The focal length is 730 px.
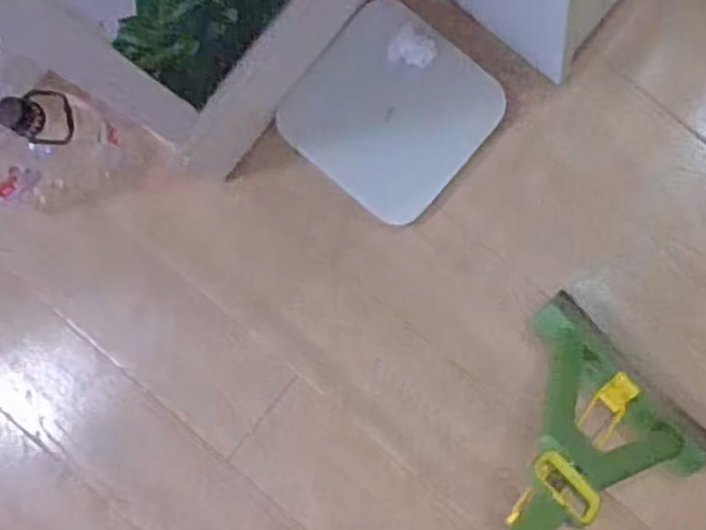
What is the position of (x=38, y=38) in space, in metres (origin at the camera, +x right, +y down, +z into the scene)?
(-0.291, -0.214, 0.810)

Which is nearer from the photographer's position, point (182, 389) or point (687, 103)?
point (687, 103)

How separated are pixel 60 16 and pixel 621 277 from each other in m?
0.776

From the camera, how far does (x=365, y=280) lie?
1.138 m

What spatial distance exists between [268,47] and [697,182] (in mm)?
649

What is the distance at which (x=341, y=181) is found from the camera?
114.3cm

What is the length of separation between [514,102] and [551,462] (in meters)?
0.570

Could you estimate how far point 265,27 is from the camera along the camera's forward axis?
1.053m

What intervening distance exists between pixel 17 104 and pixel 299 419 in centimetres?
55.1

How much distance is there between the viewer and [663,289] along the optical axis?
1.044 m

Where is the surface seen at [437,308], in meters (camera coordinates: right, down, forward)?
(0.130, 0.066, 1.096)

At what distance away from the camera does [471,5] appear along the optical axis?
108.4 centimetres

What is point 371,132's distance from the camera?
3.686 feet

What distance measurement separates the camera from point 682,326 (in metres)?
1.025

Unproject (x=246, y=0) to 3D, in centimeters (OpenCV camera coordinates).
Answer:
(-12.2, -32.8, 99.8)

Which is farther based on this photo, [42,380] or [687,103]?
[42,380]

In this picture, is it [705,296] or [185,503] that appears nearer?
[705,296]

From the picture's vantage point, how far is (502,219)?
1.098 m

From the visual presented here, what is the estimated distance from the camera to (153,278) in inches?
47.32

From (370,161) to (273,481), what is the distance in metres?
0.504

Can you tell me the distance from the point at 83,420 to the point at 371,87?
0.660 metres
